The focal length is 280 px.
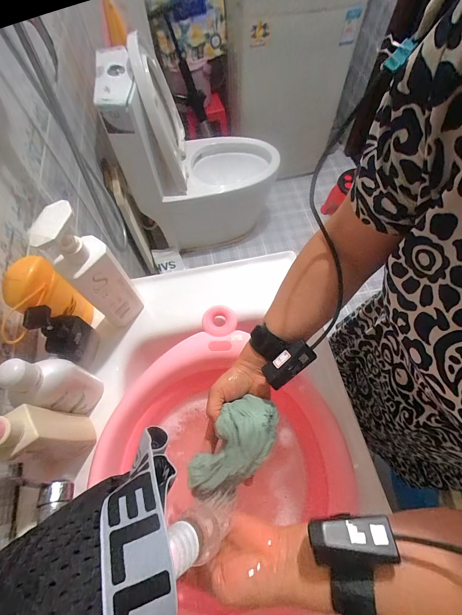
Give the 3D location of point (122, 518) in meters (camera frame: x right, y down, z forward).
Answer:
(-0.063, 0.123, 0.163)

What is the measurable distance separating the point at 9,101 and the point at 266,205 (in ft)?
4.000

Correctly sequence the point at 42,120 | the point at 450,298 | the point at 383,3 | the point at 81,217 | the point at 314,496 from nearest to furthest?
the point at 450,298 < the point at 314,496 < the point at 42,120 < the point at 81,217 < the point at 383,3

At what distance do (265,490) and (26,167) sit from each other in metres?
0.747

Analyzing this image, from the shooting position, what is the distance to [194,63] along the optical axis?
4.310 feet

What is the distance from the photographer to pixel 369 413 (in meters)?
0.590

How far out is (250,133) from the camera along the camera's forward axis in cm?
160.7

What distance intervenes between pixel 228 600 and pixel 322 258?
0.370 meters

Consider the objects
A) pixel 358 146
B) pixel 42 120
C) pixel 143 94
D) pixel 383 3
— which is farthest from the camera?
pixel 358 146

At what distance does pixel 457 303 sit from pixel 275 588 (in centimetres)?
30.2

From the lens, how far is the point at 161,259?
1.455m

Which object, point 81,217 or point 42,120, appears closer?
point 42,120

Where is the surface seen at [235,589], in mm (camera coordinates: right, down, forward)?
(4, 266, 264)

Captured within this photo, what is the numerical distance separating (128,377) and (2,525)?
23.8 centimetres

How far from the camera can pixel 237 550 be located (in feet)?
0.948

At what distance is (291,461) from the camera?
480 mm

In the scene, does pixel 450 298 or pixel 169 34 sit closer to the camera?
pixel 450 298

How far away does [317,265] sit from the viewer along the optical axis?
1.183ft

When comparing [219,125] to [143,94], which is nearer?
[143,94]

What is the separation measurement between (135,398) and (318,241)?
365 millimetres

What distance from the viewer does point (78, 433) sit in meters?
0.404

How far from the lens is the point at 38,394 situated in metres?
0.347

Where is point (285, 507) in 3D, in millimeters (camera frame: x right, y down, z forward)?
(87, 320, 448)
